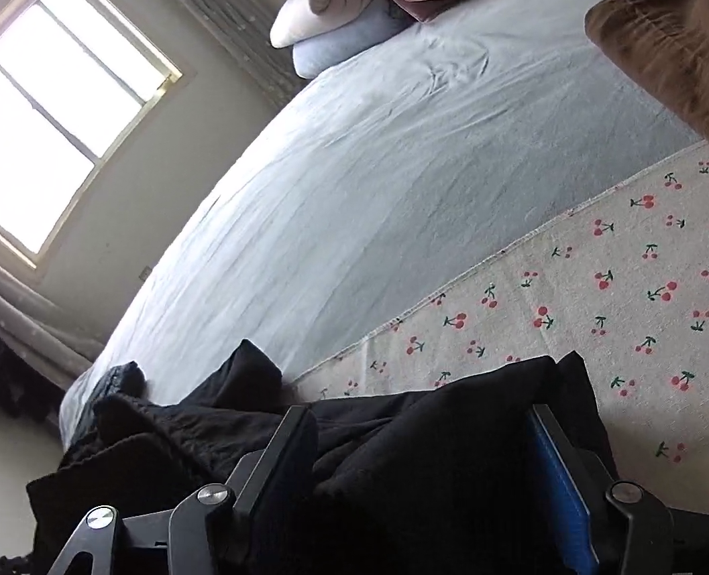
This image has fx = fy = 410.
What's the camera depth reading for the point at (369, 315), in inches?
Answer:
Around 14.0 inches
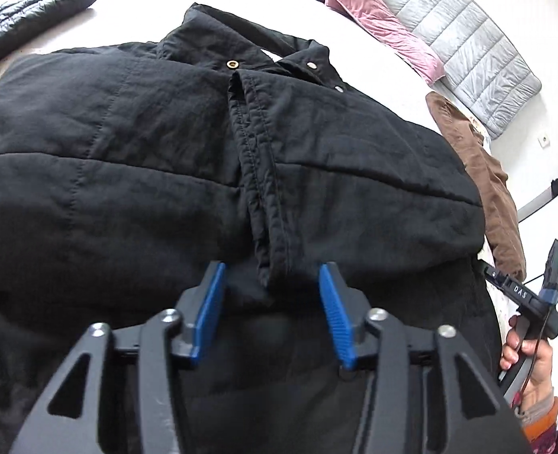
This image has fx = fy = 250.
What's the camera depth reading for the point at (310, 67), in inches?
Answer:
Around 8.7 inches
